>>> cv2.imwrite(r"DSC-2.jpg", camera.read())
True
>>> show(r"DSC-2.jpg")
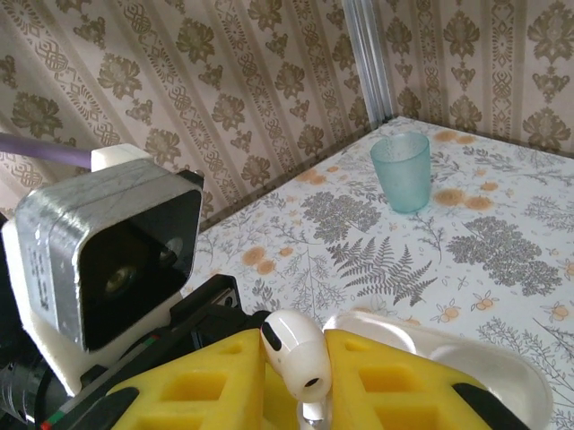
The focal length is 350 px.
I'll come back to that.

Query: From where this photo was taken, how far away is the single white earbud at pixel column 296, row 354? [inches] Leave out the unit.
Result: 3.0
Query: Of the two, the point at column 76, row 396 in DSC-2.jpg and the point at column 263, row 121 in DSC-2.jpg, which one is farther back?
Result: point at column 263, row 121 in DSC-2.jpg
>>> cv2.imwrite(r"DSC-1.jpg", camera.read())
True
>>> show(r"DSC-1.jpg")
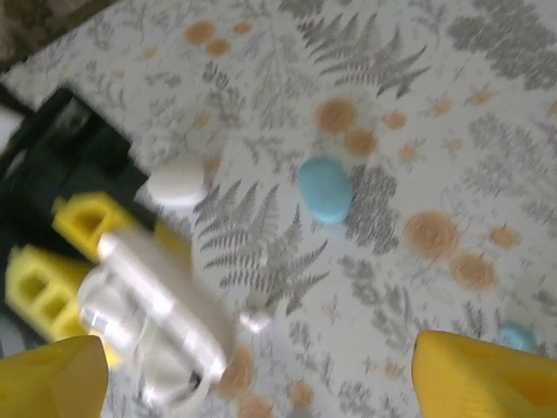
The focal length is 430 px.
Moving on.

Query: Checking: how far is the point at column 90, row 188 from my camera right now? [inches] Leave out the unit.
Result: 6.3
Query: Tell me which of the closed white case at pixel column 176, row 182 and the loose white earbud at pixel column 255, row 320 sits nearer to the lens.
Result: loose white earbud
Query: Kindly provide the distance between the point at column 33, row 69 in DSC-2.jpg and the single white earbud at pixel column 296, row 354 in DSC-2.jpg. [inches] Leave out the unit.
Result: 25.3
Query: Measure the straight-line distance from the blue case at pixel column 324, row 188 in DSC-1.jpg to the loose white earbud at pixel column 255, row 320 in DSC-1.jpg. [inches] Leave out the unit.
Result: 4.8
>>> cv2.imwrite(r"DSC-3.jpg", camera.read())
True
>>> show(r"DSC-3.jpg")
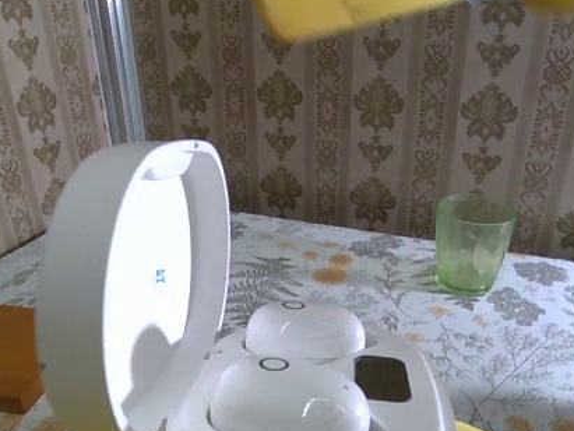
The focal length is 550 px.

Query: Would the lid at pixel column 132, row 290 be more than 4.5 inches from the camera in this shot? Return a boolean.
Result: False
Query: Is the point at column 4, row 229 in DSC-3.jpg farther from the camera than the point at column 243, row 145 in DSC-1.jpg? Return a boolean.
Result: True
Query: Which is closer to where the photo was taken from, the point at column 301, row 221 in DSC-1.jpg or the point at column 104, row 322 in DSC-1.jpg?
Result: point at column 104, row 322 in DSC-1.jpg
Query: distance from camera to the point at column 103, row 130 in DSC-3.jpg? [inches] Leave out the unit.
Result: 33.9
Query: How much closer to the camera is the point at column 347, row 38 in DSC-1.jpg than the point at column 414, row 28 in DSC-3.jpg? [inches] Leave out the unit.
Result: 8.6
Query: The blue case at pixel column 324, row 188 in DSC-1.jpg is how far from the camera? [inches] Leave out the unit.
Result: 14.1
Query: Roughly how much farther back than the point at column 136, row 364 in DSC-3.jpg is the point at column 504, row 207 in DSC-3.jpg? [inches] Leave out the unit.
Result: 20.0
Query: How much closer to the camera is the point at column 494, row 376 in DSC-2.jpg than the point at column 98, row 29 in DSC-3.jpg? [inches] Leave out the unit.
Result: 28.4
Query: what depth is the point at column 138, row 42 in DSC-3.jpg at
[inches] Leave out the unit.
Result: 32.8
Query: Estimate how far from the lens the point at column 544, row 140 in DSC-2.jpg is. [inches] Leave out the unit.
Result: 20.6
